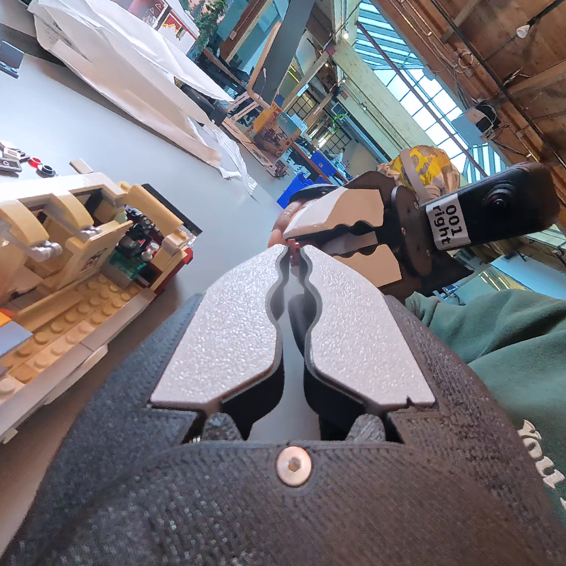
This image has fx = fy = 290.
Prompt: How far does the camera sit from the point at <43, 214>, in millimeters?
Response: 133mm

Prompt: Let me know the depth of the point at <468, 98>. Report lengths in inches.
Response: 157.2in

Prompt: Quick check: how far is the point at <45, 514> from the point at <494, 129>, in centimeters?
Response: 544.9cm

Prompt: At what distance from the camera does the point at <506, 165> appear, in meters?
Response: 4.299m

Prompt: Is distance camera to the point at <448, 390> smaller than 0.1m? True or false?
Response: True

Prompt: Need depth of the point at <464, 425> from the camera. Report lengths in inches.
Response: 2.4in

